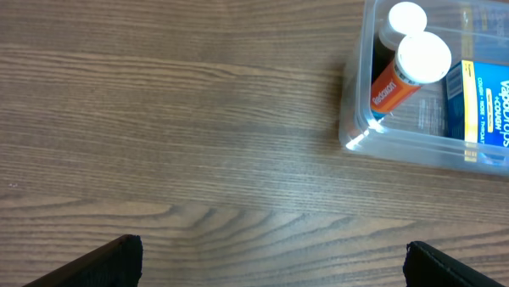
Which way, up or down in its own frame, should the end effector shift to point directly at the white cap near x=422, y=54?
It's up.
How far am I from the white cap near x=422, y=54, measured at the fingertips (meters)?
Something like 0.155 meters.
